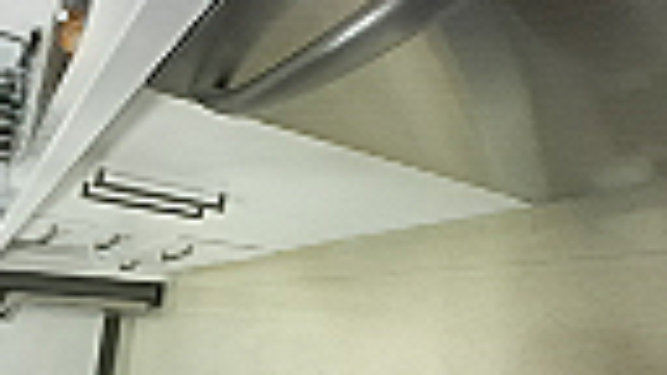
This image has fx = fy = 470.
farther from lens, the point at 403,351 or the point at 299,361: the point at 299,361
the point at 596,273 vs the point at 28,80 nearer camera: the point at 596,273
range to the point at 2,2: 5 feet
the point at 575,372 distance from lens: 3 feet
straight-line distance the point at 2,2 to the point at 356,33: 6 feet
